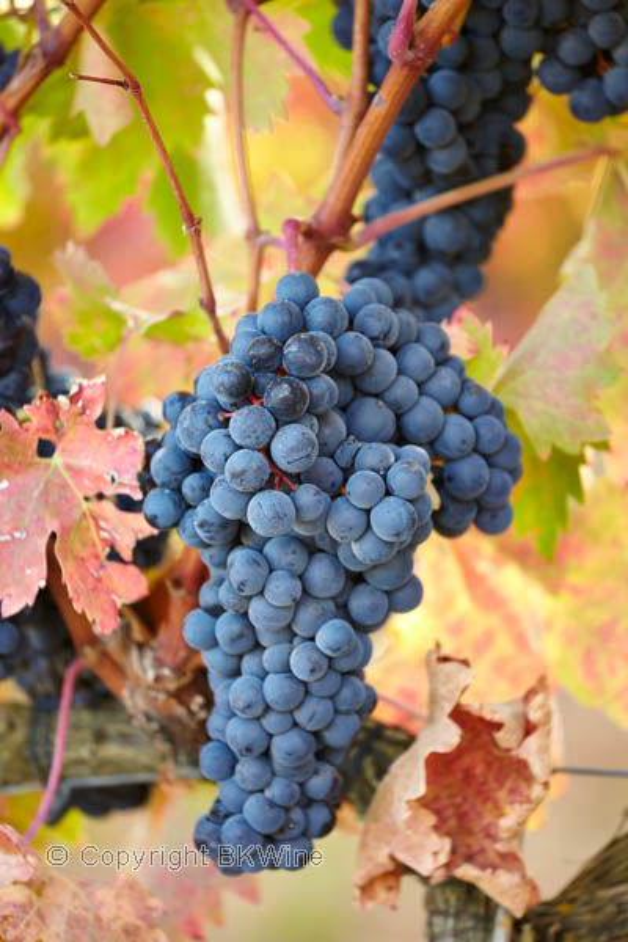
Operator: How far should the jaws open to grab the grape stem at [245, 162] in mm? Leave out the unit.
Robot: 4
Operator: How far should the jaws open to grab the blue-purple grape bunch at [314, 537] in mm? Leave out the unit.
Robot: 103
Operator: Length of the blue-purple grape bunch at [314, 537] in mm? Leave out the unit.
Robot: 175
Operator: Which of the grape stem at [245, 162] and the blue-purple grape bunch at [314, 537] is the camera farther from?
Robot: grape stem
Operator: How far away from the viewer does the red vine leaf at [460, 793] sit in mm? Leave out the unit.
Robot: 504
